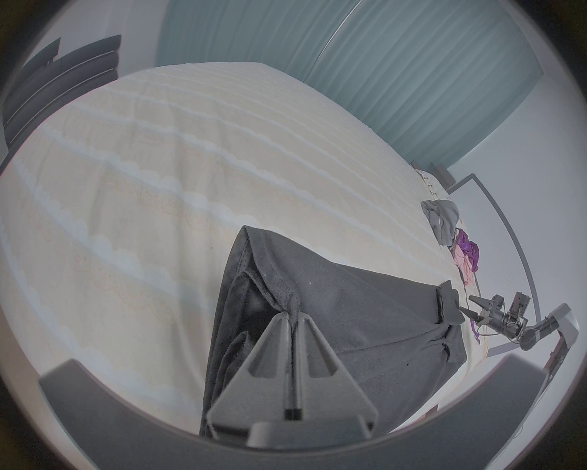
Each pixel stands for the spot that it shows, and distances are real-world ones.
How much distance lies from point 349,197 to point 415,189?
2.160 ft

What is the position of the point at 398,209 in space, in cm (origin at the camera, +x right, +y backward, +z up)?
(27.3, -36.0, 6.6)

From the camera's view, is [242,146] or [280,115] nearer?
[242,146]

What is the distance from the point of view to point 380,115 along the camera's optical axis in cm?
107.4

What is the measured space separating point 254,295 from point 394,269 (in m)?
0.229

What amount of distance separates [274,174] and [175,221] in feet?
0.419

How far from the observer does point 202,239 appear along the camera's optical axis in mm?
118

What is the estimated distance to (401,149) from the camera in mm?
1271

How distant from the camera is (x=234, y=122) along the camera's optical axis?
21.1cm

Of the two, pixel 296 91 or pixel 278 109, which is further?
pixel 296 91

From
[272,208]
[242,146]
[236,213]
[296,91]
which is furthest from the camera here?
[296,91]

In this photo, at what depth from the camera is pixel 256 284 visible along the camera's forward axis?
0.113 meters

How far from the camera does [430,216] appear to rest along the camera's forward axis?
0.504 meters

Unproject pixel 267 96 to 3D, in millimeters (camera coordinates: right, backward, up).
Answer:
(-68, -336, 368)

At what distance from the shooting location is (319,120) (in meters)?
0.405

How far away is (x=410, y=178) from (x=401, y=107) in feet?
2.912

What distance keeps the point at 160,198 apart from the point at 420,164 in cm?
211.1

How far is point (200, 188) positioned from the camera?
0.136 metres

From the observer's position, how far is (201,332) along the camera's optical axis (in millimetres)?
89

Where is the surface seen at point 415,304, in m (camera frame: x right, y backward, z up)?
(0.213, -0.216, -0.120)

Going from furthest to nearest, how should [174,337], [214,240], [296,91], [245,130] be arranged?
[296,91] → [245,130] → [214,240] → [174,337]

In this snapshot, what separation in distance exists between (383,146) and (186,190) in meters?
1.024

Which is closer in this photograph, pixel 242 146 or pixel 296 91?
pixel 242 146
